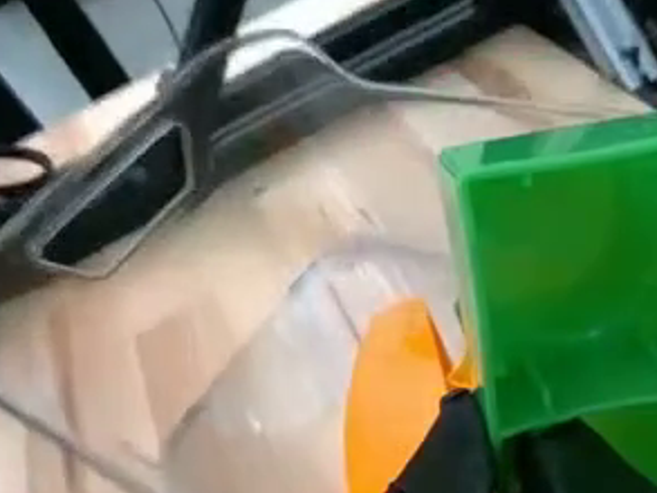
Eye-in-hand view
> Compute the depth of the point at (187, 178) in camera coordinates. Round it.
about 43 centimeters
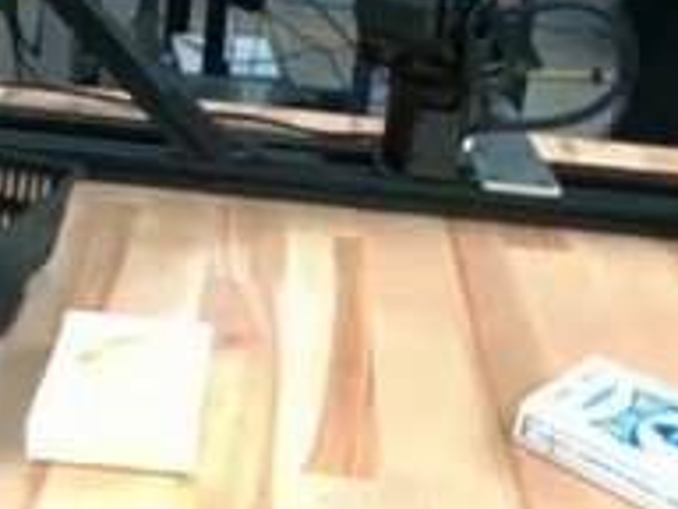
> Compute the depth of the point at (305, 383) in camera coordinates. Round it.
about 54 centimeters
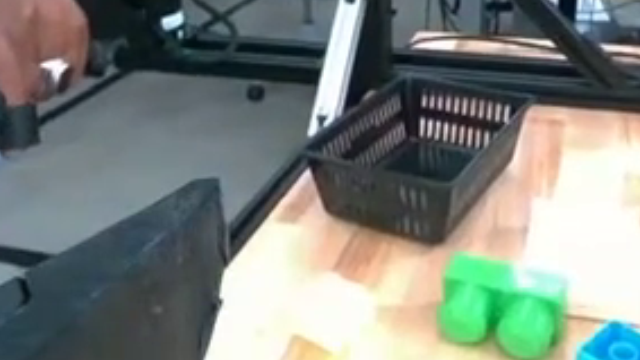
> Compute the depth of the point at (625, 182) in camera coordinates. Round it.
about 52 centimeters
